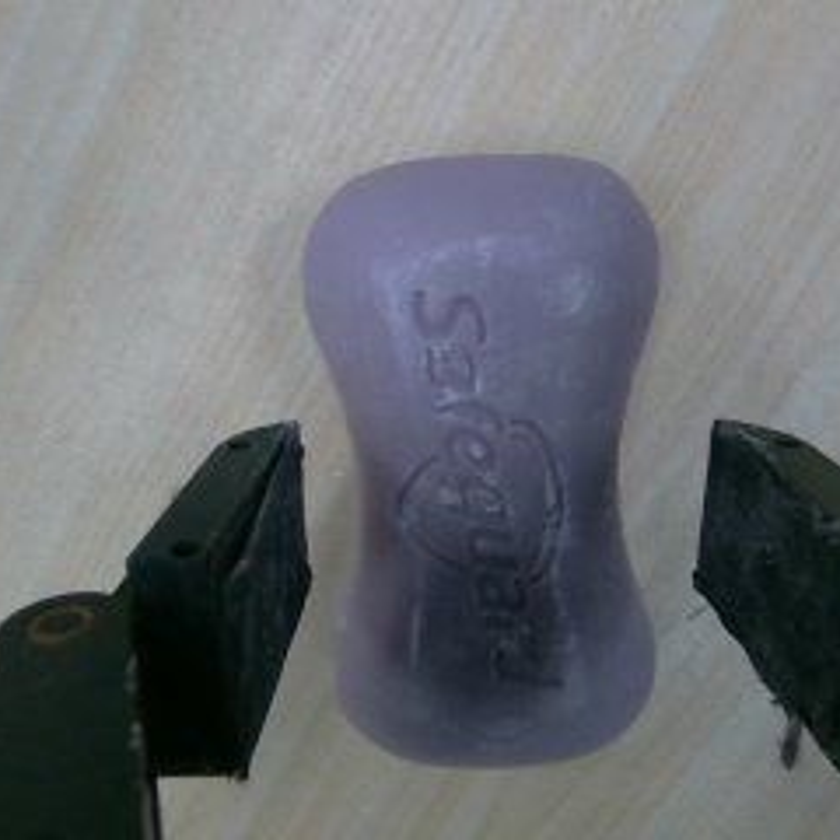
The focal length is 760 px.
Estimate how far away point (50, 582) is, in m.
0.14
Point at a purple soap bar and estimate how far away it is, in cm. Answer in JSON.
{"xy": [477, 253], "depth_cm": 9.6}
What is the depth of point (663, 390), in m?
0.13
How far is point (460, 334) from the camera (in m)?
0.10
